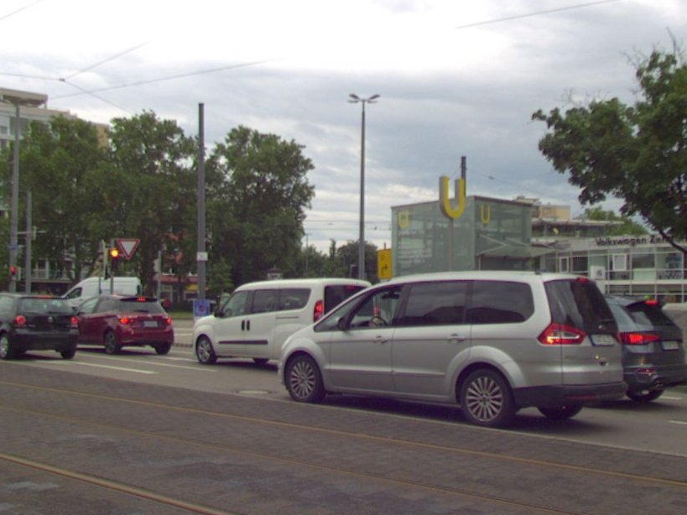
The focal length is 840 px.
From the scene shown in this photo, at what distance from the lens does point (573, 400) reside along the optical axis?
863 centimetres

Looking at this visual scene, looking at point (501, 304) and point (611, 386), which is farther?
point (501, 304)

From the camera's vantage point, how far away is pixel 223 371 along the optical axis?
656 inches

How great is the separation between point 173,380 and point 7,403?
13.2ft

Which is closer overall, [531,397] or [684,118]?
[531,397]

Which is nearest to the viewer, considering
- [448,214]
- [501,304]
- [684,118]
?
[501,304]

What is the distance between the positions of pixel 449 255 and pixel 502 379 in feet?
40.6

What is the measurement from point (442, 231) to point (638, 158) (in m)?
11.9

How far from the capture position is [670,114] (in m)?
30.0

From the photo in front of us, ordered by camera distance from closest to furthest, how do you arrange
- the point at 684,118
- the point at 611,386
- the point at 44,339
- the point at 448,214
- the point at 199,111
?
the point at 611,386 < the point at 44,339 < the point at 448,214 < the point at 684,118 < the point at 199,111

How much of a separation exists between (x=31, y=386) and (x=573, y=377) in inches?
331

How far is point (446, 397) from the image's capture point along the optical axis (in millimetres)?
9504

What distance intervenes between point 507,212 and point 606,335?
673 inches

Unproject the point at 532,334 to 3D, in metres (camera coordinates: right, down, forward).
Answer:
(1.99, 0.79, 8.85)

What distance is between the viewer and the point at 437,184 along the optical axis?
21.2 metres

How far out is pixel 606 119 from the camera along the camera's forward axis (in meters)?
34.9

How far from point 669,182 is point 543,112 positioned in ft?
18.1

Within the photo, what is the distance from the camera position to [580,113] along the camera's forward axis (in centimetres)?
3866

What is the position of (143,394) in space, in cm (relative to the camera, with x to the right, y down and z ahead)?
(-277, 185, 1147)

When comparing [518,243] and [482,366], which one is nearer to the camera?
[482,366]

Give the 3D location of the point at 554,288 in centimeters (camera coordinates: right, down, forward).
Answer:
(222, 32, 886)

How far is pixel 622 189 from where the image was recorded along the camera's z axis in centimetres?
3418

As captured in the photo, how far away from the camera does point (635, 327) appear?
927 centimetres
